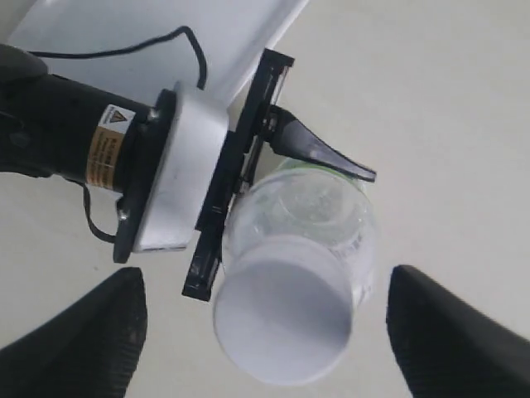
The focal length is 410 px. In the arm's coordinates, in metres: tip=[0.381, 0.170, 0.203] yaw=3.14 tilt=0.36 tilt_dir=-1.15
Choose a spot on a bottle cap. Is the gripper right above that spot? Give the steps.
Bottle cap: pixel (282, 319)
Where the gripper would land: (269, 297)
Error right in the picture: about 0.004 m
Error up in the picture: about -0.004 m
Picture right, in the arm's axes = (cos(yaw), sin(yaw)) = (cos(3.14), sin(3.14)) = (-1.000, 0.002)
Picture up, in the arm's axes = (-sin(yaw), cos(yaw)) = (-0.002, -1.000)
Move = error right * picture right + error up * picture up = 0.004 * (-1.000, 0.002) + (-0.004) * (-0.002, -1.000) = (-0.004, 0.004) m
New position = tip + move = (0.381, 0.170) + (-0.004, 0.004) = (0.377, 0.174) m
Distance to move = sqrt((-0.004)^2 + 0.004^2) = 0.006 m
Lined up (within 0.02 m)? 0.006 < 0.02, so yes
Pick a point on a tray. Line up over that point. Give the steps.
Tray: pixel (166, 24)
Where the gripper would land: (269, 297)
Error right in the picture: about -0.123 m
Error up in the picture: about 0.164 m
Picture right, in the arm's axes = (cos(yaw), sin(yaw)) = (cos(3.14), sin(3.14)) = (-1.000, 0.002)
Picture up, in the arm's axes = (-sin(yaw), cos(yaw)) = (-0.002, -1.000)
Move = error right * picture right + error up * picture up = -0.123 * (-1.000, 0.002) + 0.164 * (-0.002, -1.000) = (0.123, -0.164) m
New position = tip + move = (0.381, 0.170) + (0.123, -0.164) = (0.504, 0.006) m
Distance to move = sqrt(0.123^2 + (-0.164)^2) = 0.205 m
Lined up before moving (within 0.02 m)? 0.205 >= 0.02, so no
